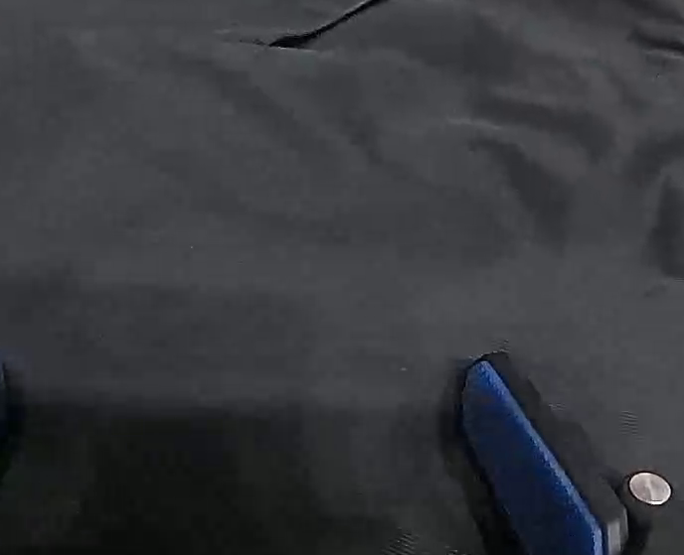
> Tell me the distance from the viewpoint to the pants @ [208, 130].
Approx. 0.14 m
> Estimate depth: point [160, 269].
Approx. 0.13 m
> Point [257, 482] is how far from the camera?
Approx. 0.12 m
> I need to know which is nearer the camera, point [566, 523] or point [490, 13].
Point [566, 523]
